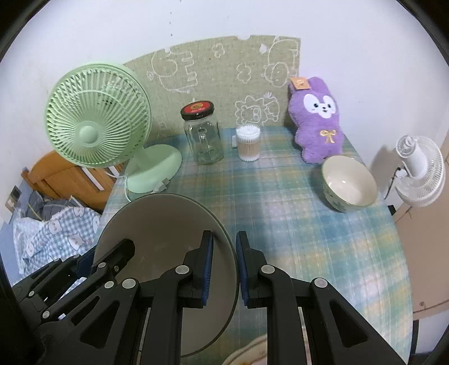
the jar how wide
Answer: 70mm
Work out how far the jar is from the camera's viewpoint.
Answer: 333mm
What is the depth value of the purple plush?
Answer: 322mm
